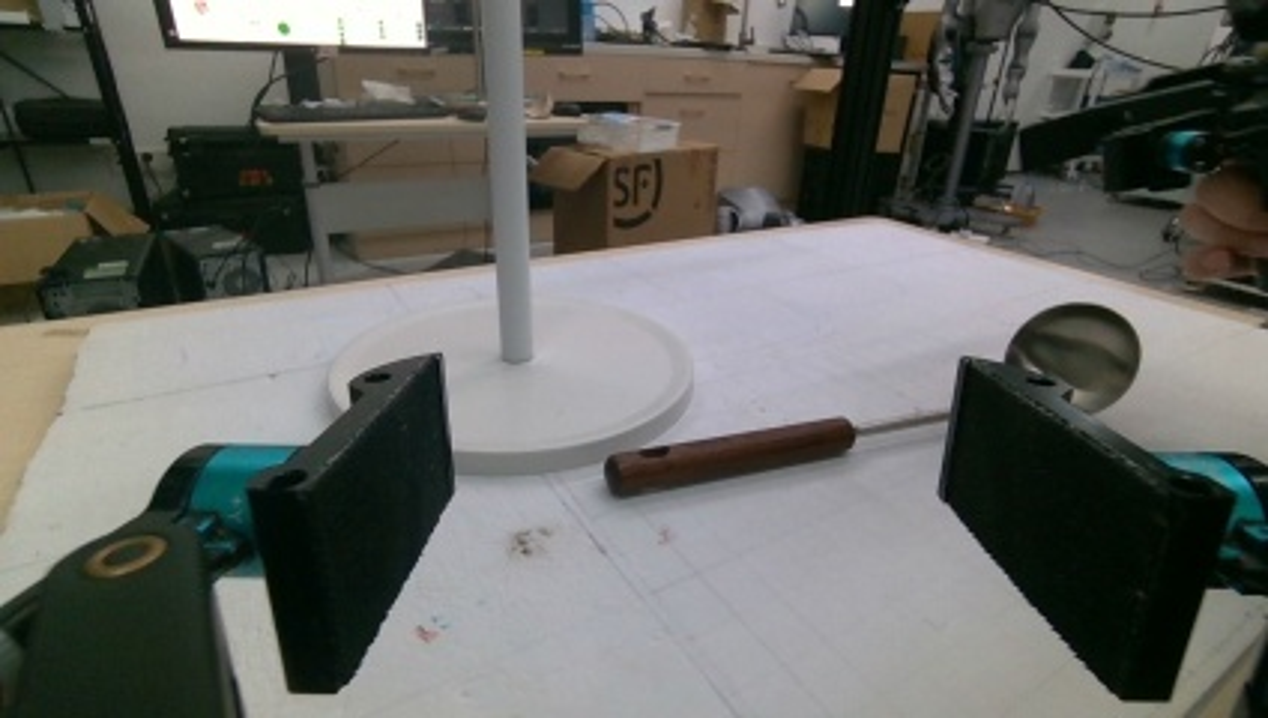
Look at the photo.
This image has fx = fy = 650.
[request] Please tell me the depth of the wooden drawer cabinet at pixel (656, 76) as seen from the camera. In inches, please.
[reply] 115.0
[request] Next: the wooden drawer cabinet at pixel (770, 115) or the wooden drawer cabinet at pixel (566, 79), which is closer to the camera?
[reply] wooden drawer cabinet at pixel (566, 79)
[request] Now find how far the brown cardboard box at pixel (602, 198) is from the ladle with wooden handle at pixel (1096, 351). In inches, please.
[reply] 68.0
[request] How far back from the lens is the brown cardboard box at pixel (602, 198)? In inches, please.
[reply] 78.1
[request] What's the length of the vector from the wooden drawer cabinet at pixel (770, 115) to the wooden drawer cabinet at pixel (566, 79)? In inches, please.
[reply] 44.9
